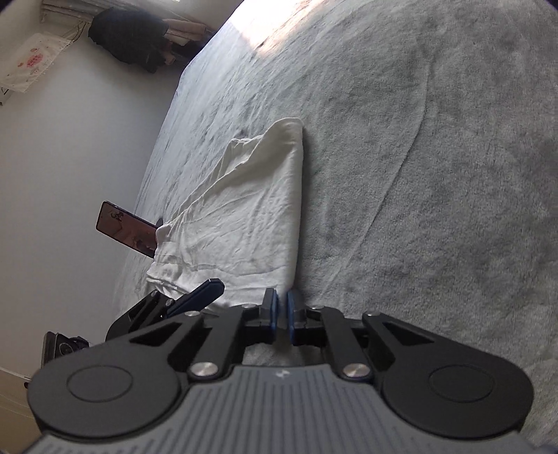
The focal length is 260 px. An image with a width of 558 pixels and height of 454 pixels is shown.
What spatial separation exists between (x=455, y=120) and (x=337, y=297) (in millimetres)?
114

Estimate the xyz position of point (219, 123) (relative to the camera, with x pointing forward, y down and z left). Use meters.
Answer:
(0.418, -0.190, 0.107)

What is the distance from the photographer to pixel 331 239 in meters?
0.150

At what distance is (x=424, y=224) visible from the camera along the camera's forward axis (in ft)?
0.345

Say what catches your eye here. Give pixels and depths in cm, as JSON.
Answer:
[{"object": "phone", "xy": [126, 228], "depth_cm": 50.6}]

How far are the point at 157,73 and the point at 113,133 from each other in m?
0.906

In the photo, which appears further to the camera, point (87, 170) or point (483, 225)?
point (87, 170)

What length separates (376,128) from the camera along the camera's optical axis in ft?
0.475

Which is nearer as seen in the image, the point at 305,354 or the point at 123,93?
the point at 305,354

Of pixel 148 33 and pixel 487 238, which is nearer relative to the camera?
pixel 487 238

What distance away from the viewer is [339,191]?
15.5 cm

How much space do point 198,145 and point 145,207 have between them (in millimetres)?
522

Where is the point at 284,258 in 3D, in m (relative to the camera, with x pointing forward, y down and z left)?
(0.172, 0.018, -0.002)

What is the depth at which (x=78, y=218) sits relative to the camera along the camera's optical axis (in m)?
1.393

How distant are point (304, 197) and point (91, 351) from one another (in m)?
0.159

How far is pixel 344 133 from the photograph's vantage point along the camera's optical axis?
0.167 m

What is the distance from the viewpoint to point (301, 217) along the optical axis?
0.180 meters

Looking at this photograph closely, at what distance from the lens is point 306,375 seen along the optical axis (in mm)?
55
